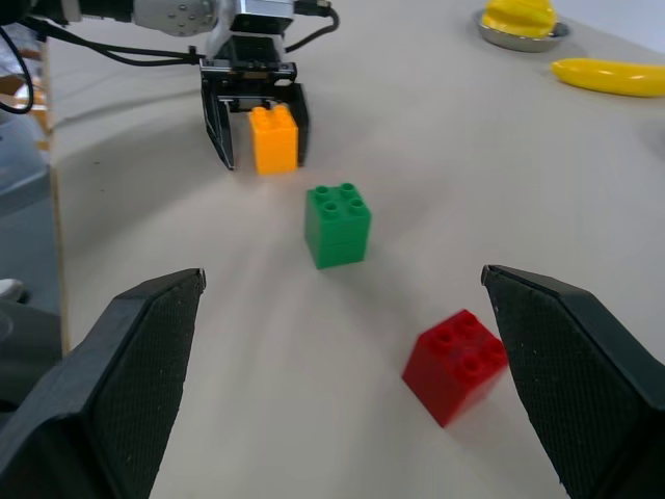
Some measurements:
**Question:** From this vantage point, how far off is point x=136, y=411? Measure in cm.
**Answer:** about 6.4 cm

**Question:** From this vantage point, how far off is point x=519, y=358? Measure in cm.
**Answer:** about 8.7 cm

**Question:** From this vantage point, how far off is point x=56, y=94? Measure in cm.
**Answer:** about 40.0 cm

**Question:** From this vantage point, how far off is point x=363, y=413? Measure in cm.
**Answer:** about 19.4 cm

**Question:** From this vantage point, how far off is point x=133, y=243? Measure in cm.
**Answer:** about 27.1 cm

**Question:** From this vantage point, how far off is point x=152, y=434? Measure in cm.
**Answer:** about 6.9 cm

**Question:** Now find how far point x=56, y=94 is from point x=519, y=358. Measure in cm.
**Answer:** about 47.2 cm

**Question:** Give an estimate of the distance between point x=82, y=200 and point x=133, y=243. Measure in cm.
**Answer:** about 6.5 cm

